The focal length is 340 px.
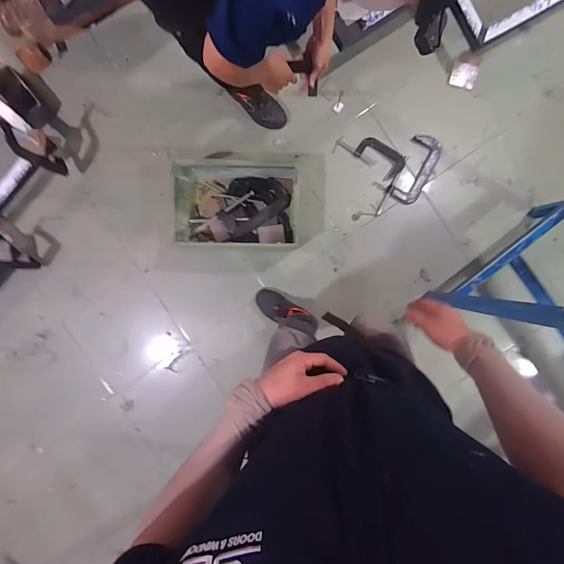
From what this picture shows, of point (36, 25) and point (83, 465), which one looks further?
point (83, 465)

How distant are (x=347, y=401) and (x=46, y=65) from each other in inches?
66.58

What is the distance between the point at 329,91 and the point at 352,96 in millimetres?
94

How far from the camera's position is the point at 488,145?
1.411 metres

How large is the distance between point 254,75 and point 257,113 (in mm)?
404

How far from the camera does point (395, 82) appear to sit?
1349mm

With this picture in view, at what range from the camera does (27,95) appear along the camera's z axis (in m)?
1.268

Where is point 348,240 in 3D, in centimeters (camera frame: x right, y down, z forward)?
(28.8, -17.9, 144.2)

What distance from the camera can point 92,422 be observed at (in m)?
1.467

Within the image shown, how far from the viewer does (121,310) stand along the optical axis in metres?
1.455

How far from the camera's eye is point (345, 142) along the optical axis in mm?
1397

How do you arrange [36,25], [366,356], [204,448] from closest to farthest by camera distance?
[204,448] < [366,356] < [36,25]

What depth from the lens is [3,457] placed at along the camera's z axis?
147.8cm

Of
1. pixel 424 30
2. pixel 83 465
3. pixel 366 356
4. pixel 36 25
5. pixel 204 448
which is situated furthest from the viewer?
pixel 83 465

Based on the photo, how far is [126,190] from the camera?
1398mm

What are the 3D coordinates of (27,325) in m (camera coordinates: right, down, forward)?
(-1.097, 0.186, 1.444)

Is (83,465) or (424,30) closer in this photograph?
(424,30)

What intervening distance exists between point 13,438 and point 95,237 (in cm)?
96.2

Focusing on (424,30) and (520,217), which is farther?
(520,217)

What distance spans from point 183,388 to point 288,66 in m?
1.279

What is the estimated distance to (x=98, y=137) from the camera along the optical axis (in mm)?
1377

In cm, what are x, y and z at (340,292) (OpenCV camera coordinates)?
(26.8, 4.9, 154.7)

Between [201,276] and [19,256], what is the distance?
2.315 feet
